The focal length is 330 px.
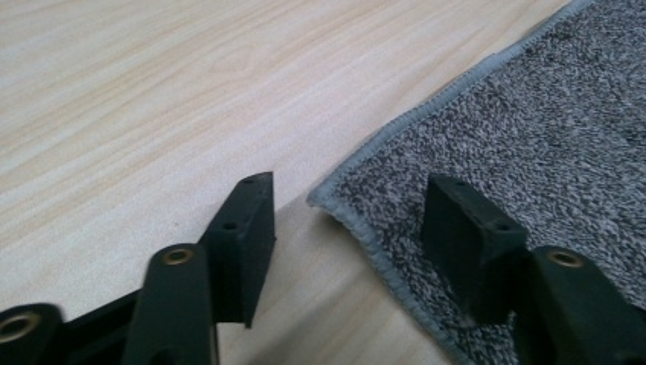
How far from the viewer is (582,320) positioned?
2.02 inches

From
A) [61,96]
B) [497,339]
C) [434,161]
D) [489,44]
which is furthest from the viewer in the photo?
[489,44]

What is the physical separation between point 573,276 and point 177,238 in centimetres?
10.7

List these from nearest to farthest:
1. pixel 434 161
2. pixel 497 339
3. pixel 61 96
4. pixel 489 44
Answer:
pixel 497 339 < pixel 434 161 < pixel 61 96 < pixel 489 44

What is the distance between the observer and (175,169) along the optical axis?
120mm

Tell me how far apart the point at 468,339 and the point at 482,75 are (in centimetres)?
10.8

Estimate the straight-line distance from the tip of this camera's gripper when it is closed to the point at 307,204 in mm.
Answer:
15

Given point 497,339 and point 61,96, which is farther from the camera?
point 61,96

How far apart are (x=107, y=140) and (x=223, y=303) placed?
89mm

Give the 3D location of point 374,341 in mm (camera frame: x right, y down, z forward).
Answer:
(16, 49, 101)

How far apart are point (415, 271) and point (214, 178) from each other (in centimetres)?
7.5

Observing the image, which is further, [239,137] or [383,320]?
[239,137]

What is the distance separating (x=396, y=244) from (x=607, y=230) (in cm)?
6.4

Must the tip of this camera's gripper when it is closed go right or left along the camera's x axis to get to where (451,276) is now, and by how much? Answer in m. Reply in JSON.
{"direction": "right", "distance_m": 0.022}

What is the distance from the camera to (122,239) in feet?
0.356

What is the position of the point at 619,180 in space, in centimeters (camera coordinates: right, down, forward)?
(9.6, -0.1, 10.7)

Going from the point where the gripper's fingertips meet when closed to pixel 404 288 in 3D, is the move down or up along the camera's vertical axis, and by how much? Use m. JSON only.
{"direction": "down", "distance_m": 0.025}

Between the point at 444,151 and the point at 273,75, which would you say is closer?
the point at 444,151

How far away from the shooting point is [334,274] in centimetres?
10.8

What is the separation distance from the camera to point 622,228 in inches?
3.84

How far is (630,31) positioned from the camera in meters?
0.161

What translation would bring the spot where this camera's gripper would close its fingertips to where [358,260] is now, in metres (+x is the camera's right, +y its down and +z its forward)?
(0.002, 0.018, -0.006)

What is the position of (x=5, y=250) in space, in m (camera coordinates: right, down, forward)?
(-0.101, 0.022, 0.105)

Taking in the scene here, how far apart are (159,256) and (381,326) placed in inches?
2.75

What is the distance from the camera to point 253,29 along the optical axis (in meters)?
0.149

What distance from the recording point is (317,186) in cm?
11.4

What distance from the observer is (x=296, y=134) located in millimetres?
129
